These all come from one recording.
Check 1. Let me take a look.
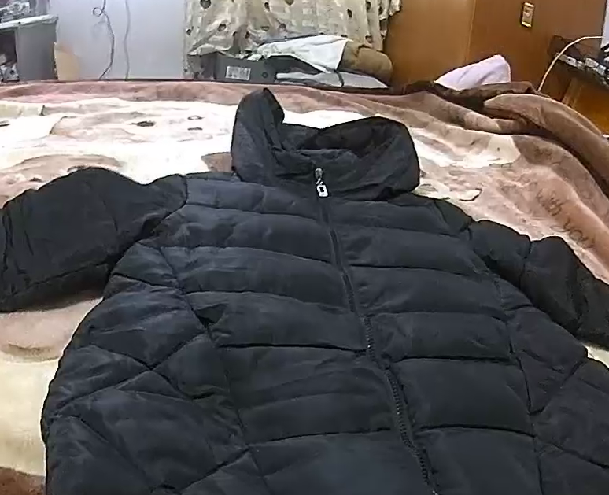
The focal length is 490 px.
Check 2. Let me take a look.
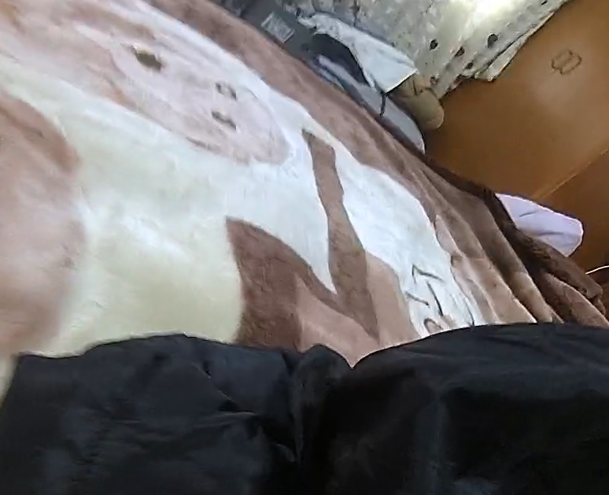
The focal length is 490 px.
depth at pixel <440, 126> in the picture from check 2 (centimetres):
167
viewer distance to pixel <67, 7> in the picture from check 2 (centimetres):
48
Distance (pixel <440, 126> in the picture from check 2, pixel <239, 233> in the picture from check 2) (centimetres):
147
